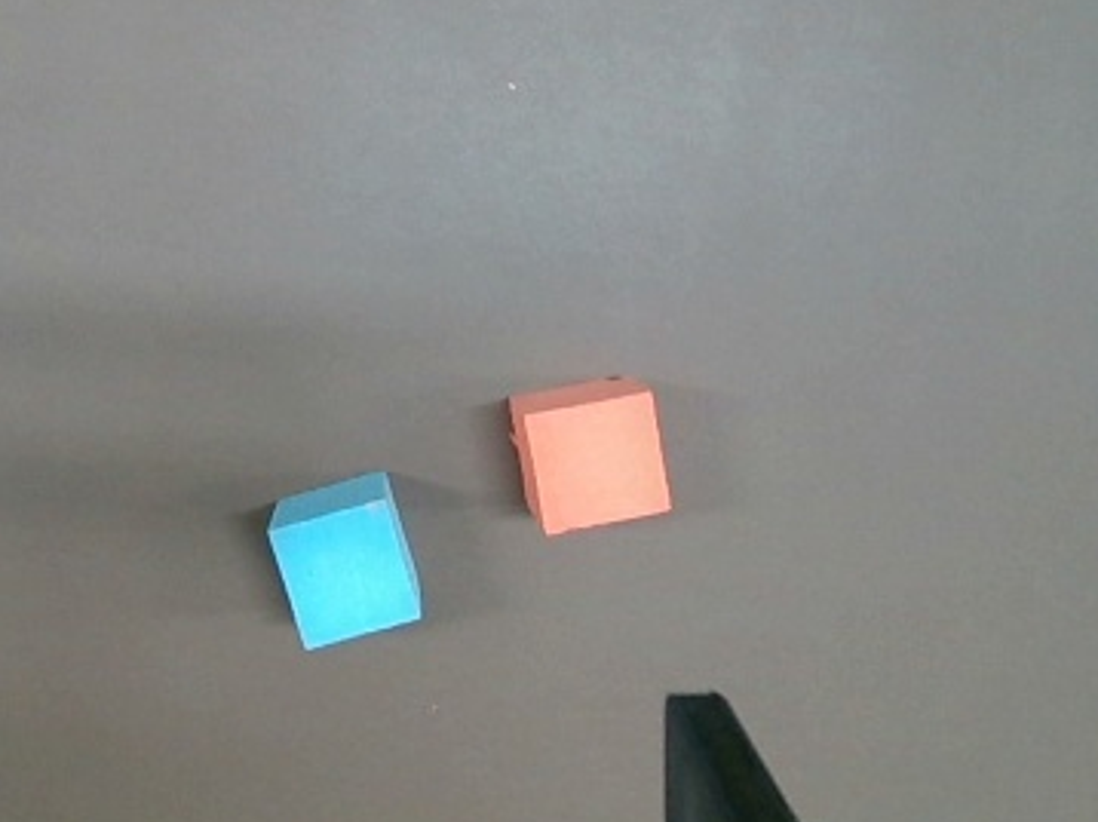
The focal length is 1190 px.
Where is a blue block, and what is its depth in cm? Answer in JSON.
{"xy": [338, 535], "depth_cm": 56.2}
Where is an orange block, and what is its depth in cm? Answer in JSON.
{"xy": [590, 437], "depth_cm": 55.7}
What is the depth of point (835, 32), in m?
0.604
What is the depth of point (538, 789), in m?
0.631
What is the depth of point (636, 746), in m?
0.630
